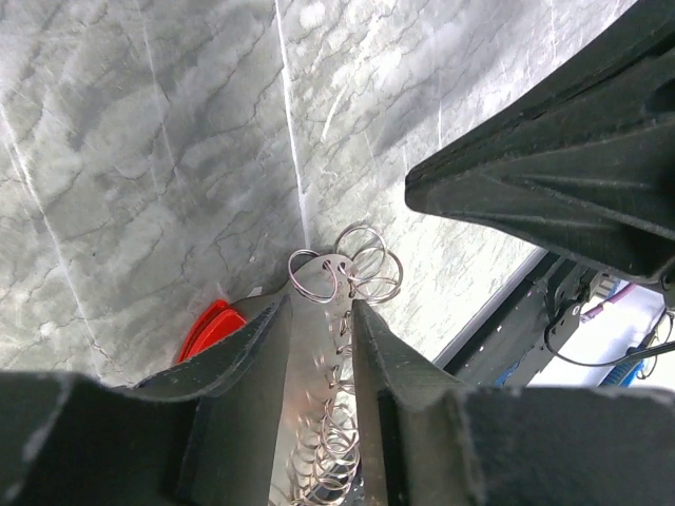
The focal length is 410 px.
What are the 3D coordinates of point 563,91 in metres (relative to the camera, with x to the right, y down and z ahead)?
(0.058, -0.042, 0.104)

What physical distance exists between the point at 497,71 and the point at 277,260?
138 mm

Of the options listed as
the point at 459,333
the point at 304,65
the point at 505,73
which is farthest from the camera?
the point at 459,333

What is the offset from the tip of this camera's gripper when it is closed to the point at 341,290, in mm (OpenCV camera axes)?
(8, -2, 36)

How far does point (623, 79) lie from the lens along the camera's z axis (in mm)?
91

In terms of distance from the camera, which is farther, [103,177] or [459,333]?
[459,333]

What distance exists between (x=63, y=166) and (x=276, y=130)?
6.3 cm

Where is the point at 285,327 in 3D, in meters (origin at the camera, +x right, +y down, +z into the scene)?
(-0.016, 0.022, 0.130)

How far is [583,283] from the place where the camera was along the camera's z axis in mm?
345

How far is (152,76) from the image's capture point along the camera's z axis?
0.11 meters

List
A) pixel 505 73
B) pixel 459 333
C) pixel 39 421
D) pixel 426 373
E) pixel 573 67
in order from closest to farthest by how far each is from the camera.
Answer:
pixel 39 421 < pixel 426 373 < pixel 573 67 < pixel 505 73 < pixel 459 333

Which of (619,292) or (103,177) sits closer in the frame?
(103,177)

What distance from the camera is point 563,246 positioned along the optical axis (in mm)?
131

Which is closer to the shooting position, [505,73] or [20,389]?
[20,389]

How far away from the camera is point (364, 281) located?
0.19 metres

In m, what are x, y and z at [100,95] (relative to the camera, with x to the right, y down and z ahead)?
(-0.060, -0.041, 0.104)

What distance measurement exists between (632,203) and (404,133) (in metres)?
0.09

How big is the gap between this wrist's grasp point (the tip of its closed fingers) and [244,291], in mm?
29

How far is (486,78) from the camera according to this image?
191mm

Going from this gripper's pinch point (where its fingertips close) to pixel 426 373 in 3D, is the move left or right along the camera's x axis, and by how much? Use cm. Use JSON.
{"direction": "right", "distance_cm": 2.3}

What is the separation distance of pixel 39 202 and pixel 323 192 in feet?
0.29

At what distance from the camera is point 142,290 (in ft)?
0.43

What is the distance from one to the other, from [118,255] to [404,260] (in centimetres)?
12.9

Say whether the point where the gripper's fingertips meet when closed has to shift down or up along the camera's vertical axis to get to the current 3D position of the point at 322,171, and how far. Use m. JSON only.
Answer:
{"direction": "up", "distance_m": 0.049}

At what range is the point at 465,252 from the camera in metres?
0.24

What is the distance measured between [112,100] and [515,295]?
0.948ft

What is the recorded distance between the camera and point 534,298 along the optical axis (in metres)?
0.32
